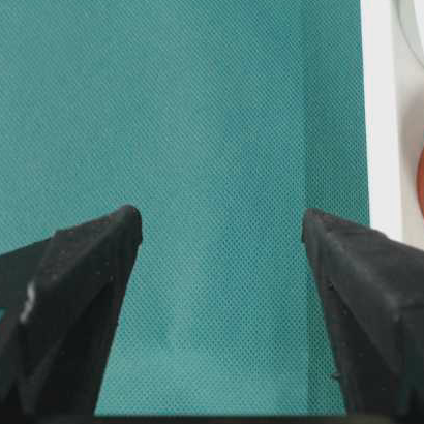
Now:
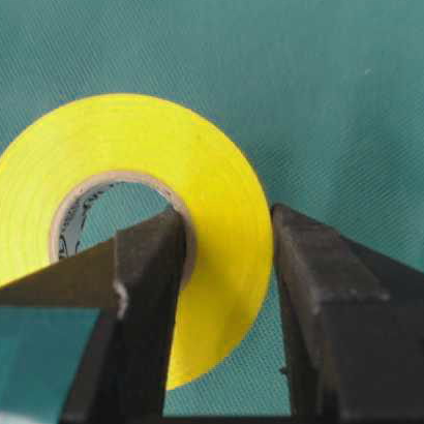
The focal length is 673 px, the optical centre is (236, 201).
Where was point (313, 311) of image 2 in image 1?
on the gripper
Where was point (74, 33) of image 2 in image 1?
out of view
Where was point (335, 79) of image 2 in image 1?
out of view
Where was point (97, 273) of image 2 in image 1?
on the gripper
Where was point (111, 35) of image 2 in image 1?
out of view
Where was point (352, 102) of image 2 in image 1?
out of view
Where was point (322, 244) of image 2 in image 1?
on the gripper
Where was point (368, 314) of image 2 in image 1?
on the gripper
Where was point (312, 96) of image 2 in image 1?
out of view
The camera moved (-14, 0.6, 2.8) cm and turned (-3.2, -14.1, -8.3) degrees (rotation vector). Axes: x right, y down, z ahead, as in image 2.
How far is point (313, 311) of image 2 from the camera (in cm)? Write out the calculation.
Same point in image 1: it moves with the camera, so can't triangulate
Depth by eye: about 9.7 cm
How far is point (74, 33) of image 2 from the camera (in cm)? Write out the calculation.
Same point in image 1: out of view, so can't triangulate
Depth by eye: about 23.7 cm
